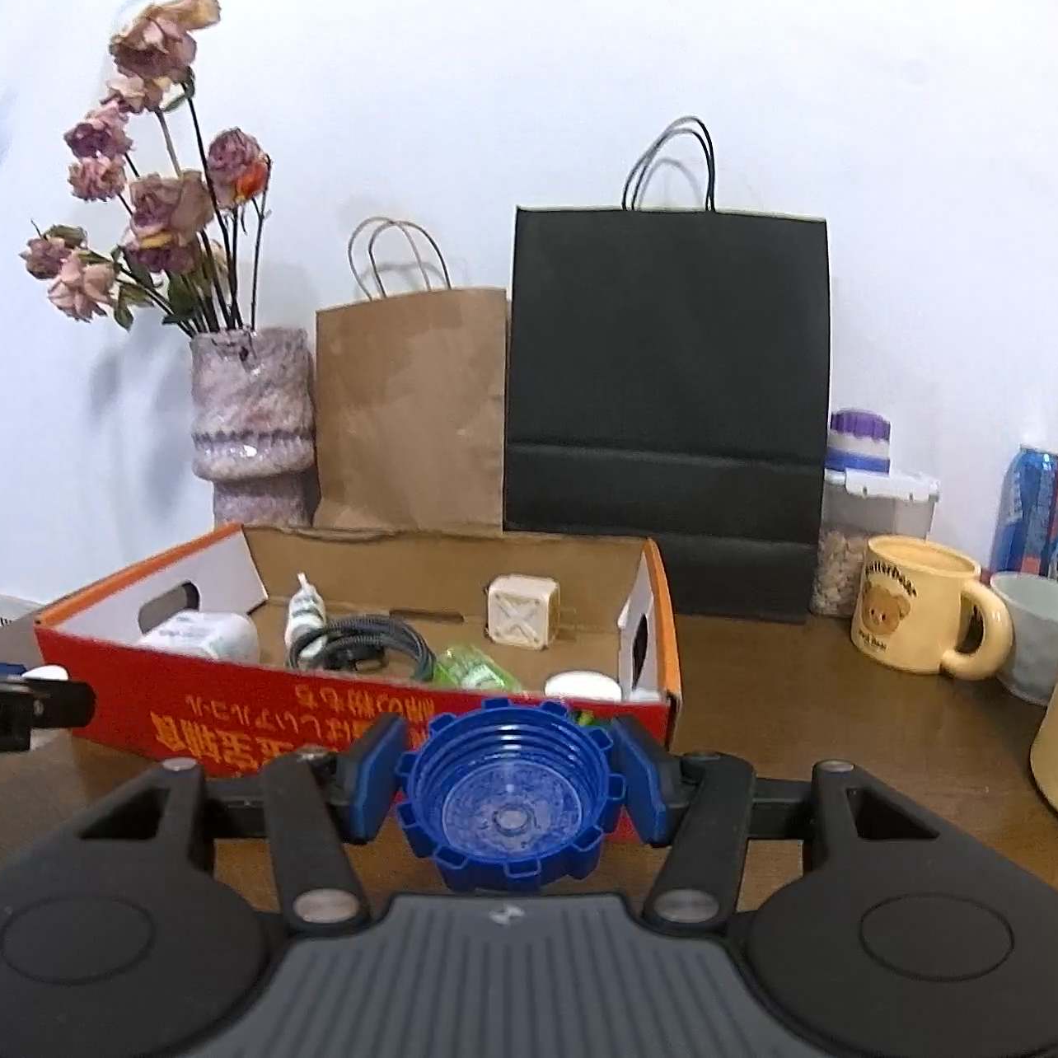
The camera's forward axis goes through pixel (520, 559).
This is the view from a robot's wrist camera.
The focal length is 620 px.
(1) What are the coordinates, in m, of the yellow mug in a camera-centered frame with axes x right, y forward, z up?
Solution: 0.276, 0.351, -0.011
